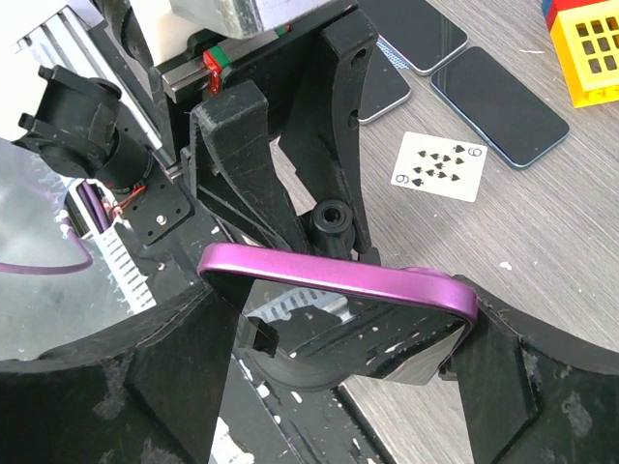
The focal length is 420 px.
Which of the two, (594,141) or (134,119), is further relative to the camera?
(134,119)

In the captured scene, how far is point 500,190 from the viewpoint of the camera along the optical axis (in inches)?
15.76

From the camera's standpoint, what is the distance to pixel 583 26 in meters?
0.394

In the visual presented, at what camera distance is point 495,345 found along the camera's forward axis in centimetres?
9.4

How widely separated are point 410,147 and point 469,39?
0.148 meters

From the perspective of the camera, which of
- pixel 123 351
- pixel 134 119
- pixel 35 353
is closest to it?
pixel 123 351

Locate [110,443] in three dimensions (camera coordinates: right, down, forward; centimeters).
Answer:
(-3.3, 3.5, 7.3)

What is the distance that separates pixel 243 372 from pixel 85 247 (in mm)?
247

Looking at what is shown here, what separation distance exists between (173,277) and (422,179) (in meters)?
0.286

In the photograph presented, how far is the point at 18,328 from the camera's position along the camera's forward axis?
1.660ft

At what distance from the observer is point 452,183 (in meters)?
0.416

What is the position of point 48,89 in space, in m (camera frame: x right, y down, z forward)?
(-0.221, -0.122, 0.378)

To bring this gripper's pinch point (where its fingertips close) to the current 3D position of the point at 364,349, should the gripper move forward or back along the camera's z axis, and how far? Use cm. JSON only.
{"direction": "back", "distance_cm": 2.0}

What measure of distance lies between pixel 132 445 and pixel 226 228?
15.83 inches

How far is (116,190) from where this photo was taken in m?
0.503

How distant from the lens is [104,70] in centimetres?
59.2

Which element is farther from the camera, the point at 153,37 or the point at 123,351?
the point at 153,37

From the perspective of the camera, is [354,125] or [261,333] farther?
[354,125]

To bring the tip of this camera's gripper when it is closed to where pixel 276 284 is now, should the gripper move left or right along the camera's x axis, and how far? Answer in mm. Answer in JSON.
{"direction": "left", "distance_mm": 21}

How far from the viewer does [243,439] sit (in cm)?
40.1

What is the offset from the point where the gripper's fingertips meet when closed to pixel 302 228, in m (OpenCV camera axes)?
(-0.015, -0.019, 0.045)

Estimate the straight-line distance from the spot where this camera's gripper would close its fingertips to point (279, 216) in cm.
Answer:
4.7

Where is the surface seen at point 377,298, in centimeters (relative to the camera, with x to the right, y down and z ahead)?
(1.7, 1.7, 10.3)

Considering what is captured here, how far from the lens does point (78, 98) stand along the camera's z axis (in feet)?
1.291

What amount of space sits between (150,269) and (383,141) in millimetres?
292

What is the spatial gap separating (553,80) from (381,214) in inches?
9.11

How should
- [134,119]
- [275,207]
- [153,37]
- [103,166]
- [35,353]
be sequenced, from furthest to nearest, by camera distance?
[134,119], [35,353], [103,166], [275,207], [153,37]
